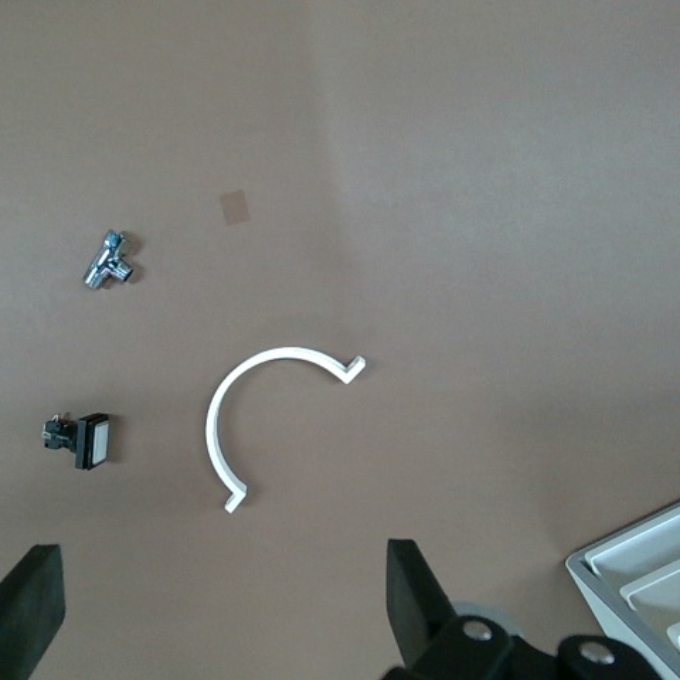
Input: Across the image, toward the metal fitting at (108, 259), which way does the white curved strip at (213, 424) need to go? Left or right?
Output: Left
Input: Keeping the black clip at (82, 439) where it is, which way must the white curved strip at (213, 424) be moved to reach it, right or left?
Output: Left
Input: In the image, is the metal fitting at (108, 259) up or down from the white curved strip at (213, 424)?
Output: Up
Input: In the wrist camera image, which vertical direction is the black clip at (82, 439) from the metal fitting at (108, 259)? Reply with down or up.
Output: Down
